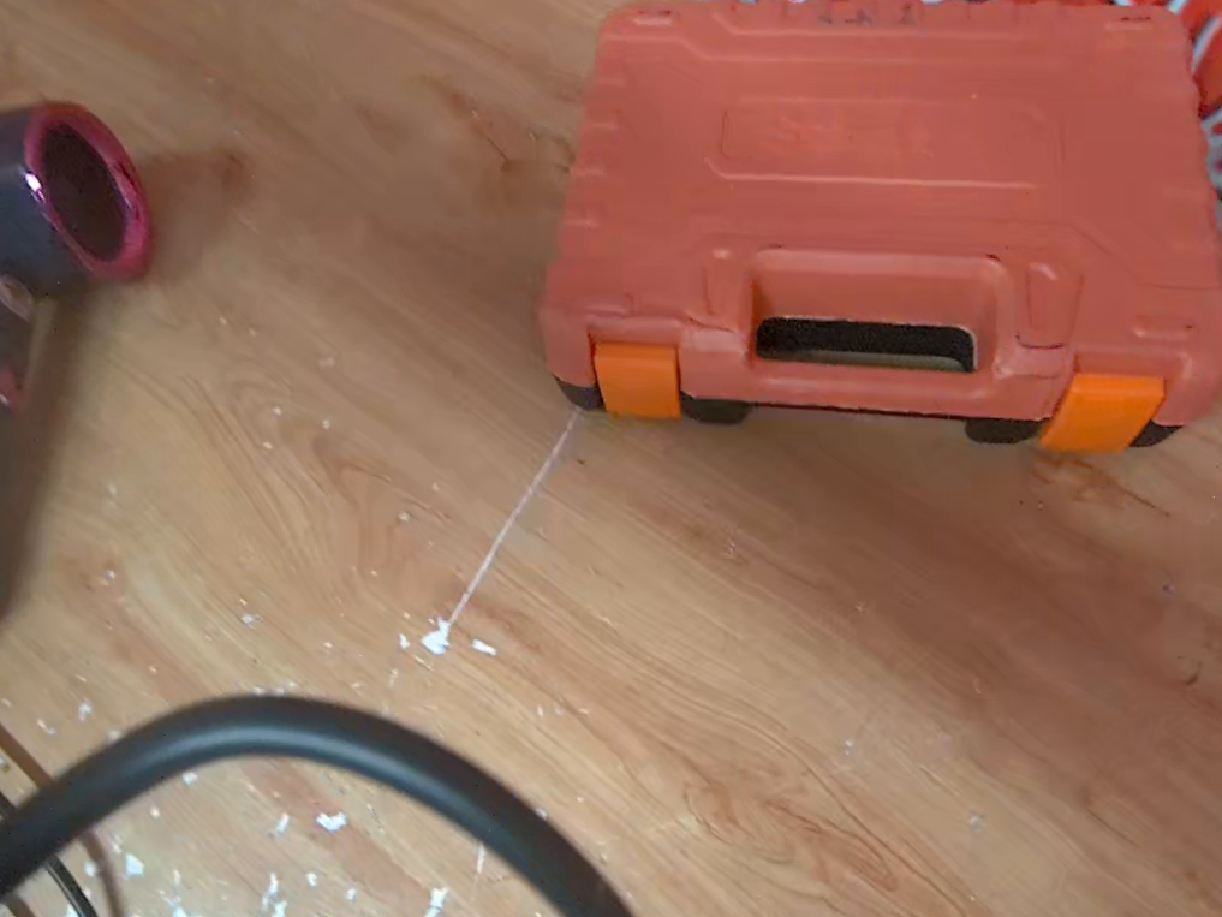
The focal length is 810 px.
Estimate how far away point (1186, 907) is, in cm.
28.1
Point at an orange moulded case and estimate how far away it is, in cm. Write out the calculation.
Position in the image: (889, 198)
Opposite edges: (567, 205), (1215, 234)
Apparent span = sqrt((1215 - 567)**2 + (234 - 205)**2) = 649 px
Physical span ~ 25.9 cm
Distance = focal length * physical span / apparent span = 810 * 25.9 / 649 = 32.3 cm
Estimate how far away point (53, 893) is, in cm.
31.3
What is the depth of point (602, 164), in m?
0.35
